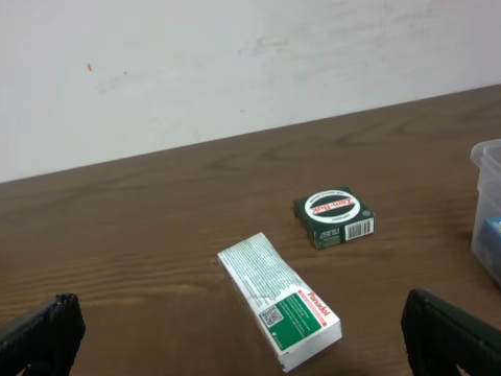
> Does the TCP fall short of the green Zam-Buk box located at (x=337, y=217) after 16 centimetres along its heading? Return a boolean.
True
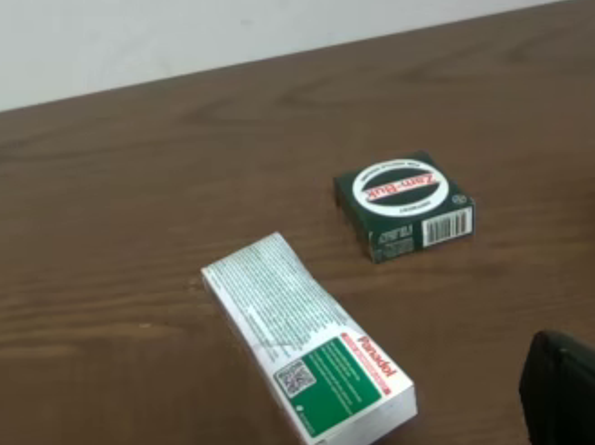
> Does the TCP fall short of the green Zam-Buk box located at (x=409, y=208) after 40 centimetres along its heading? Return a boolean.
False
